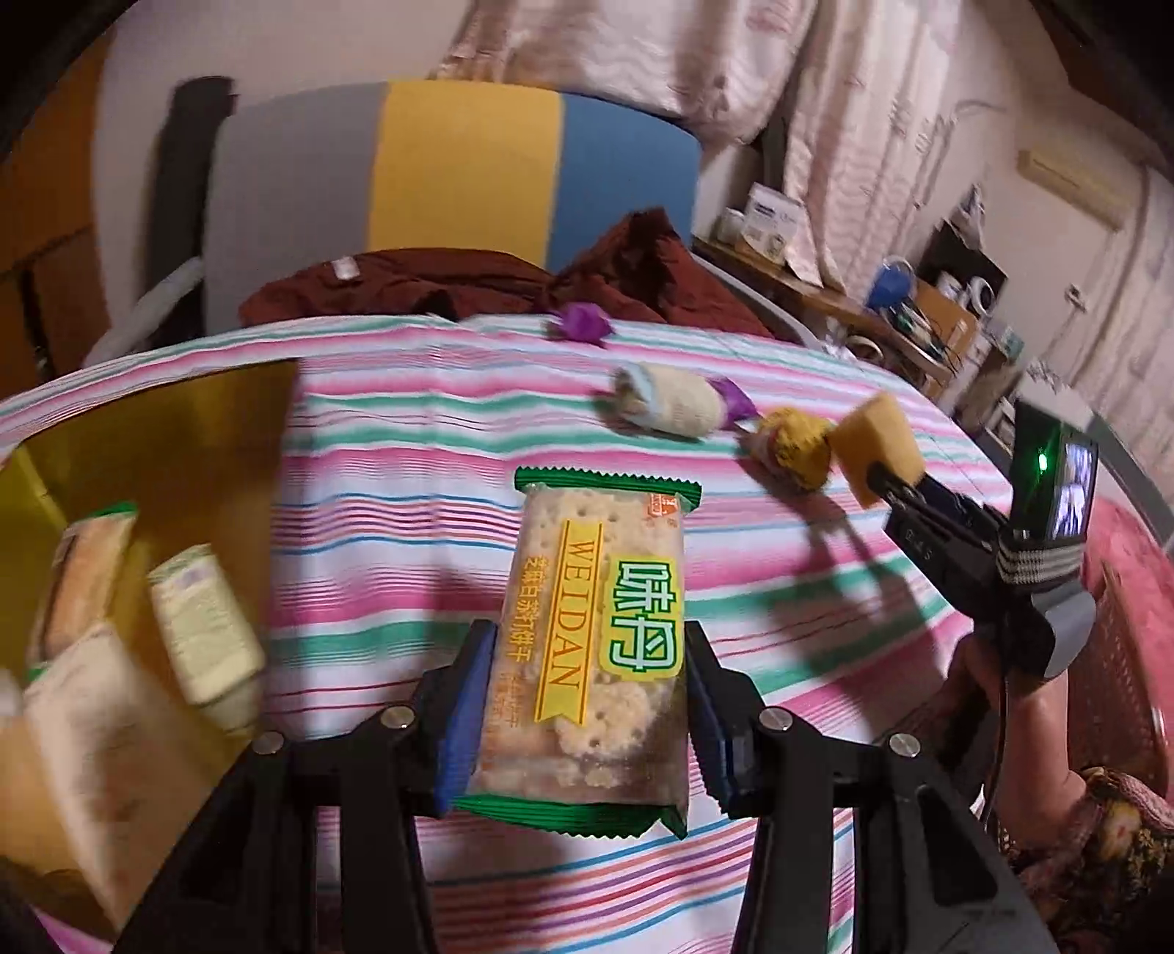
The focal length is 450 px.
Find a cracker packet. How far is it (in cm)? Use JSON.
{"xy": [585, 730], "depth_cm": 8.9}
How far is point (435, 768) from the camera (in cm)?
6.7
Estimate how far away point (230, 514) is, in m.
0.189
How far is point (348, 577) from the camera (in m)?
0.179
